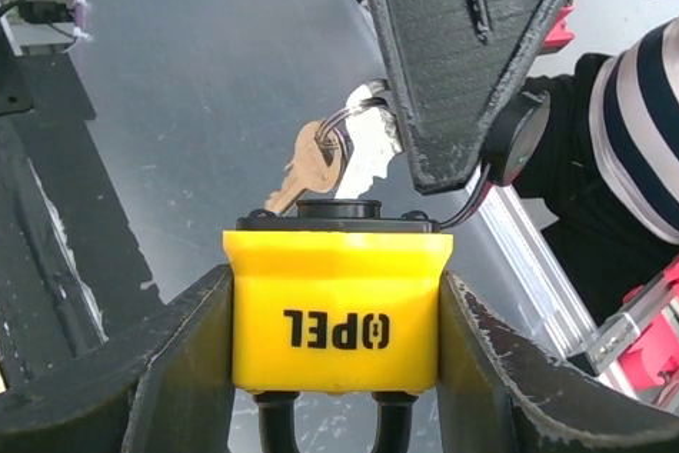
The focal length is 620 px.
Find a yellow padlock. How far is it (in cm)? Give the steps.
Pixel: (338, 269)
Opposite edges: (235, 297), (438, 297)
Span in the image = 438 - 235 = 203 px
Real span: about 4.1 cm
Depth = focal length * real span / span in the image = 620 * 4.1 / 203 = 12.5 cm
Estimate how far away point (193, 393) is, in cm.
9.7
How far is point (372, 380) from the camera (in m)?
0.12
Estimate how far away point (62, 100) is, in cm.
48.5
